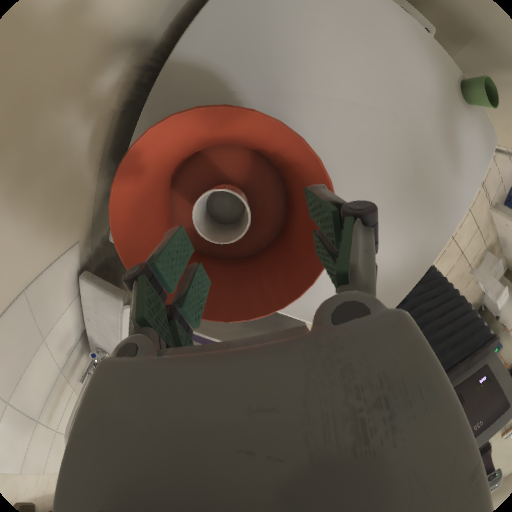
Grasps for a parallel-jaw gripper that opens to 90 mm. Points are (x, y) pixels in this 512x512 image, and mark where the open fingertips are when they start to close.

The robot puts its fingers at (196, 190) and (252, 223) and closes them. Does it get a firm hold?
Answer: Yes

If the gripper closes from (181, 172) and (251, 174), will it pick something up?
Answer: No

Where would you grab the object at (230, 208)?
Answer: [[196, 192], [255, 217]]

